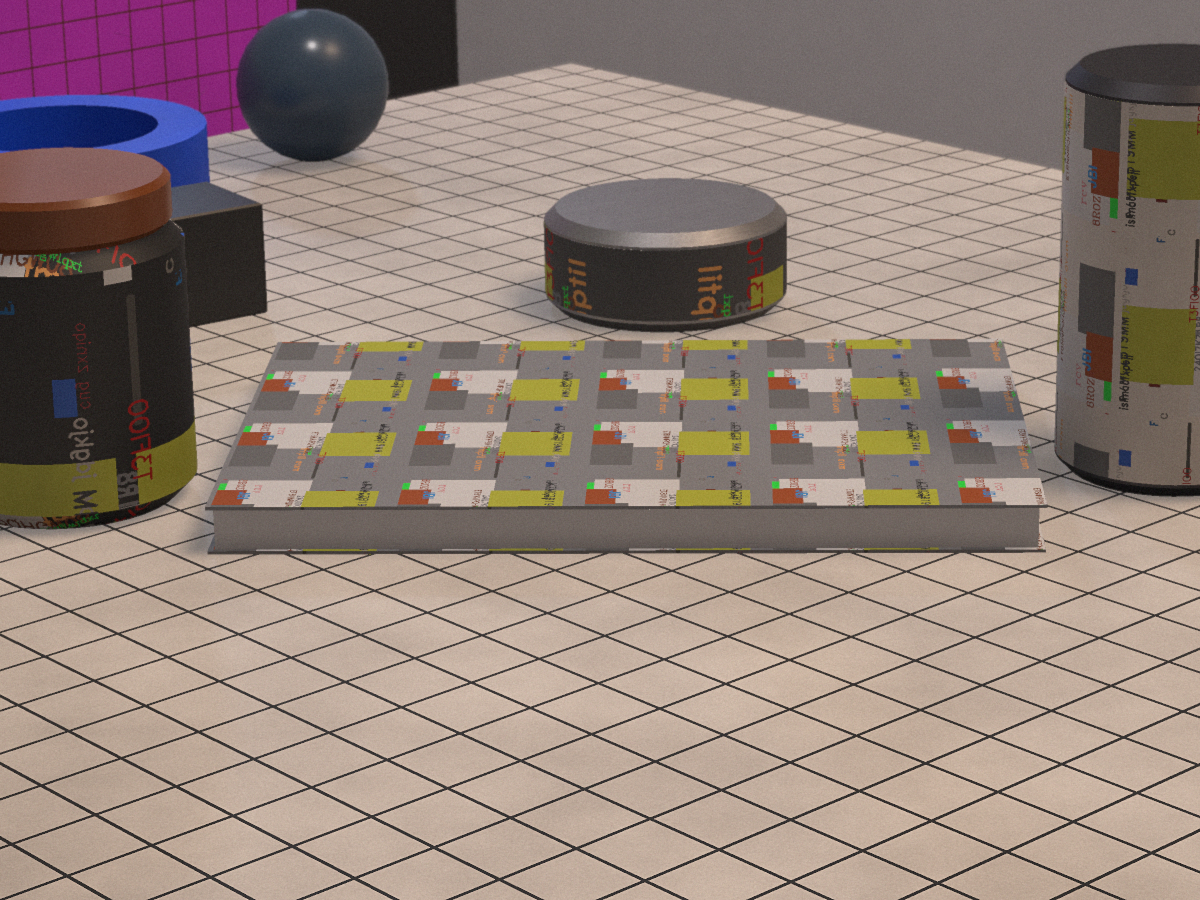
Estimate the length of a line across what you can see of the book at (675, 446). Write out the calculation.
Real size ≈ 23.5 cm
Edges: (231, 448), (1030, 445)
Apparent size = √((1030 − 231)² + (448 − 445)²) = 799 px
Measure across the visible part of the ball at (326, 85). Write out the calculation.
Real size ≈ 6.1 cm
Edges: (236, 85), (387, 85)
Apparent size = 387 − 236 = 151 px
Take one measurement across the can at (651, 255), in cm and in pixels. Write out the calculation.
Real size ≈ 8.4 cm
Edges: (544, 255), (786, 255)
Apparent size = 786 − 544 = 242 px
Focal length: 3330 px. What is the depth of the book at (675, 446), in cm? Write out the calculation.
Depth = focal length × real size / apparent size = 3330 × 23.5 / 799 = 97.9 cm
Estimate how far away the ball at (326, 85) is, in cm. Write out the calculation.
Depth = focal length × real size / apparent size = 3330 × 6.1 / 151 = 134.5 cm
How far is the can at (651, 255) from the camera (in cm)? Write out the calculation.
Depth = focal length × real size / apparent size = 3330 × 8.4 / 242 = 115.6 cm
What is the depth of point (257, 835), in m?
0.763
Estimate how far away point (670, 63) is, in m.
4.435
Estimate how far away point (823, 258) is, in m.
1.226
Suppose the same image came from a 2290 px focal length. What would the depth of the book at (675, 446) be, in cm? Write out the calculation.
Depth = focal length × real size / apparent size = 2290 × 23.5 / 799 = 67.4 cm
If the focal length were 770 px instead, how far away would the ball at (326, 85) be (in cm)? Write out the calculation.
Depth = focal length × real size / apparent size = 770 × 6.1 / 151 = 31.1 cm
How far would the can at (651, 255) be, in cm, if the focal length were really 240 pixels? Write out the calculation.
Depth = focal length × real size / apparent size = 240 × 8.4 / 242 = 8.3 cm
